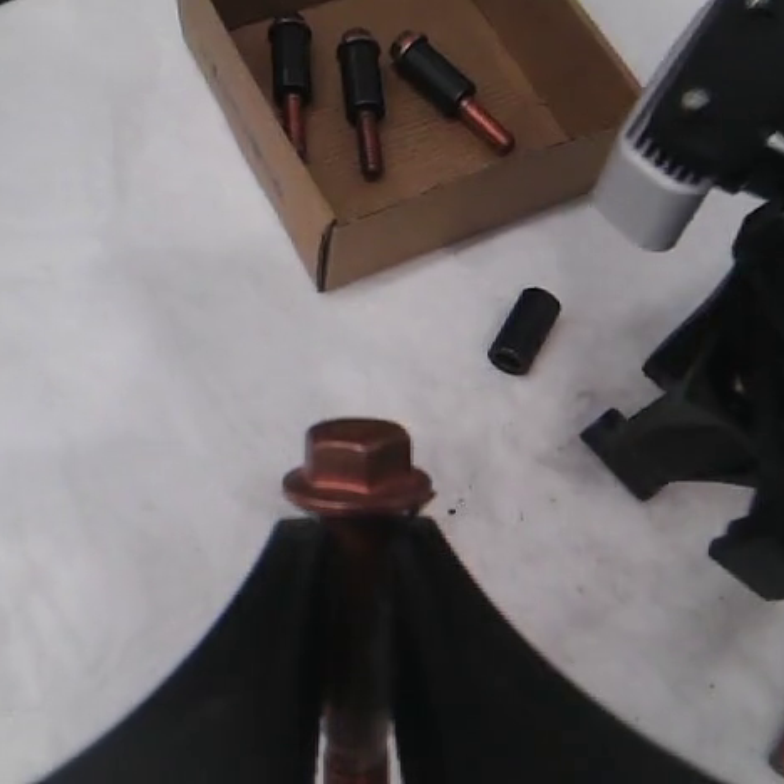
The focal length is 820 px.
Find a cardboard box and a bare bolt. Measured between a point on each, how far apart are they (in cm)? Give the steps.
Cardboard box: at (545, 71), depth ≈ 38.7 cm
Bare bolt: at (359, 473), depth ≈ 10.7 cm
Gap in the image plane ≈ 17.0 cm
Depth gap = 38.7 − 10.7 = 28.0 cm
Straight-line distance = √(gap in the image plane² + depth gap²) = √(17.0² + 28.0²) = 32.8 cm
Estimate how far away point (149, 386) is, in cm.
31.8
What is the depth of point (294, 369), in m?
0.327
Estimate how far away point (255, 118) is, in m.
0.327
